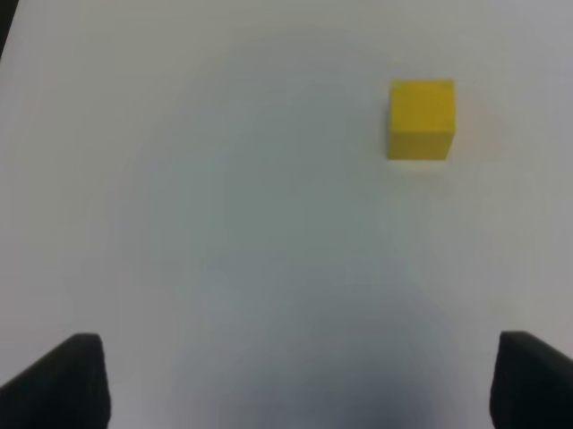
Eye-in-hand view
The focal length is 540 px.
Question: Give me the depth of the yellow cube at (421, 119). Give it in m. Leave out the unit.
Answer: 0.352

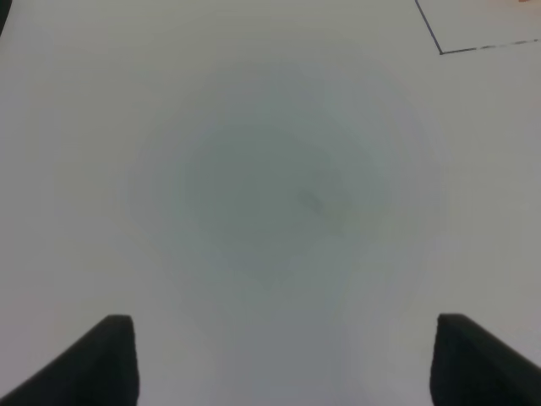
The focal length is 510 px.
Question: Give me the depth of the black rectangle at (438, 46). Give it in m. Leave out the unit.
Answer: 0.519

